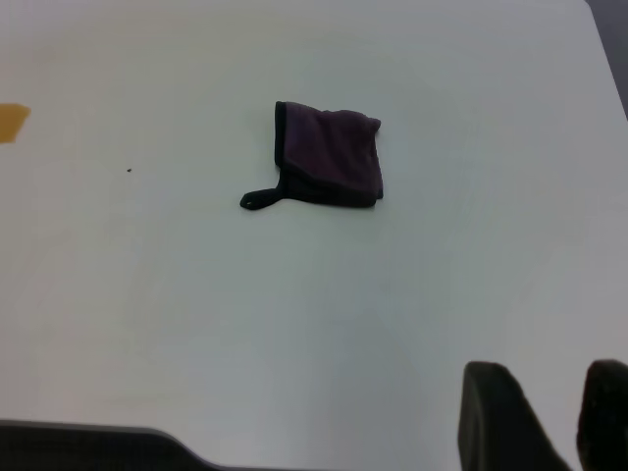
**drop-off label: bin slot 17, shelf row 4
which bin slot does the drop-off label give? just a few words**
bin slot 17

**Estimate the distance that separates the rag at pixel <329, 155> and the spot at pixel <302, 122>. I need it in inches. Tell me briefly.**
Roughly 1.8in.

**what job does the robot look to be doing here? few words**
probably picking up or folding a cloth

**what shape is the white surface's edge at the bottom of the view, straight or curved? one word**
Straight

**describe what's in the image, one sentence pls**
A dark purple cloth with black edges lies crumpled on a white table, with black gripper fingers at the lower right and a bit of something orange-tan at the left edge.

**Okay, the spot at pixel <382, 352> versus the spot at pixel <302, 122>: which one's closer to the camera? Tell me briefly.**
I'd say the spot at pixel <382, 352>.

